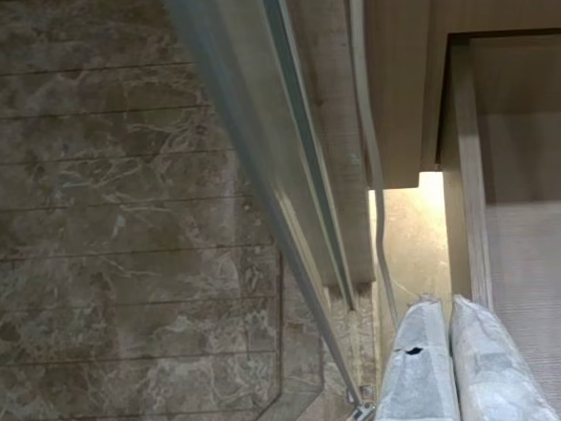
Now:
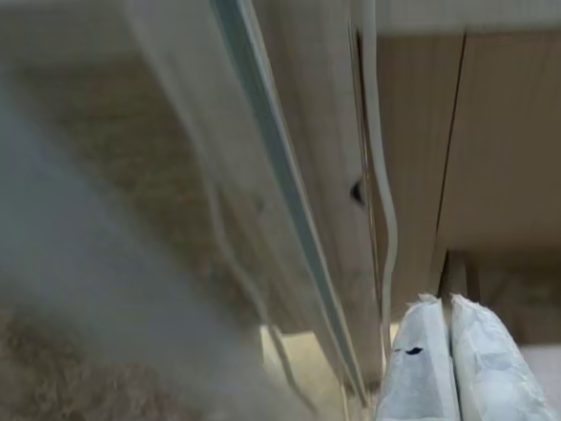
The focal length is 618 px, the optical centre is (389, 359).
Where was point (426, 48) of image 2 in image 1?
out of view
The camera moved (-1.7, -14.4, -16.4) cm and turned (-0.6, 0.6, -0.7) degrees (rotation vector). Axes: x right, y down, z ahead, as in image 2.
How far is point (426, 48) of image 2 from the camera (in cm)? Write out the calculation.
Same point in image 1: out of view, so can't triangulate
Depth by eye ≈ 32.5 cm
